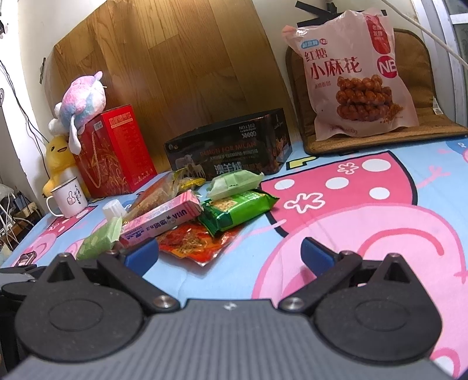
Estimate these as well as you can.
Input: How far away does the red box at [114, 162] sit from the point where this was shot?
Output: 44 centimetres
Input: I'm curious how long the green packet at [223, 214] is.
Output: 8 centimetres
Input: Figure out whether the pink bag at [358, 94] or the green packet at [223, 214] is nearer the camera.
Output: the green packet
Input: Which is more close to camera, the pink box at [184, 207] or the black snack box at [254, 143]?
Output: the pink box
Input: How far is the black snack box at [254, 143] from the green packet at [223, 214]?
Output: 14 centimetres
